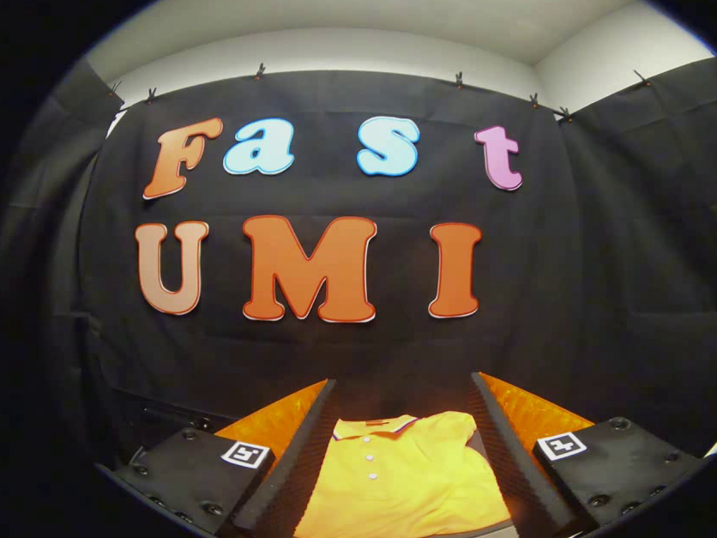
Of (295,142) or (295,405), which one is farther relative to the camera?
(295,142)

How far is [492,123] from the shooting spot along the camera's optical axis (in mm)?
866

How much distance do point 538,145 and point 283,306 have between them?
117.2 cm

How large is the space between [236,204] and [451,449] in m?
0.86

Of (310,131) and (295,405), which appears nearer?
(295,405)

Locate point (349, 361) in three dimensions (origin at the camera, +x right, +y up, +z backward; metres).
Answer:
(-0.033, -0.308, -0.779)

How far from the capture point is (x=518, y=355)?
0.80 m

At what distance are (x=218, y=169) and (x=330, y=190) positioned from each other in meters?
0.40

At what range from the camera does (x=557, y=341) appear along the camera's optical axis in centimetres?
80.9

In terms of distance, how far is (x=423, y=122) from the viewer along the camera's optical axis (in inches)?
33.27

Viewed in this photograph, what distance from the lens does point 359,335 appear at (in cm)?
78.5

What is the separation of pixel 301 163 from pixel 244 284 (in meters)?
0.45

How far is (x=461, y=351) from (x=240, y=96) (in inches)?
51.94

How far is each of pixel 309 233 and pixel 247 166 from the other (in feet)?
1.11

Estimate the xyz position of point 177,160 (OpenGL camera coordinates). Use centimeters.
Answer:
(-67.2, 43.8, -78.8)

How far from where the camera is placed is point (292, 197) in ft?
2.63

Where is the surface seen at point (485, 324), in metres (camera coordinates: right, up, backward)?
(0.391, -0.203, -0.801)

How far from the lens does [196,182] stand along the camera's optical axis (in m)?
0.79

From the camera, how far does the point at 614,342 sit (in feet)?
2.09

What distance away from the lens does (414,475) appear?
0.25m
